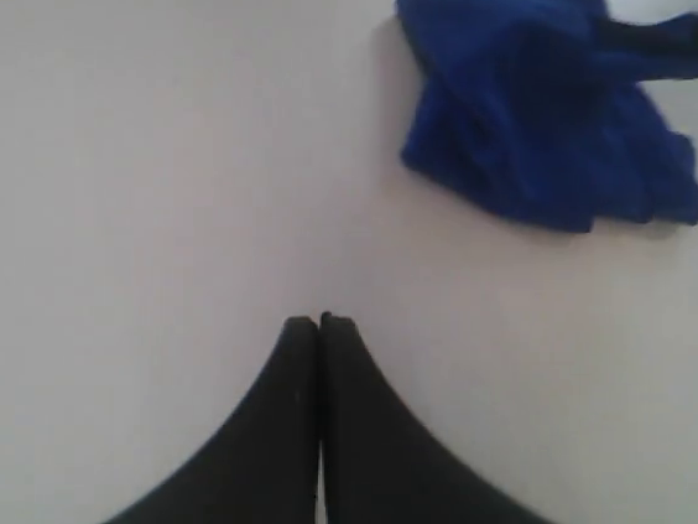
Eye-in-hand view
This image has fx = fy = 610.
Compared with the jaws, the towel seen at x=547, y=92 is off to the right.
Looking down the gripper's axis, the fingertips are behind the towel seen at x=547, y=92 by 307 mm.
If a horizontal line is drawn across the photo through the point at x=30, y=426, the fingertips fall above it.
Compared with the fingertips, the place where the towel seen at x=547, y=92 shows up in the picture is higher.
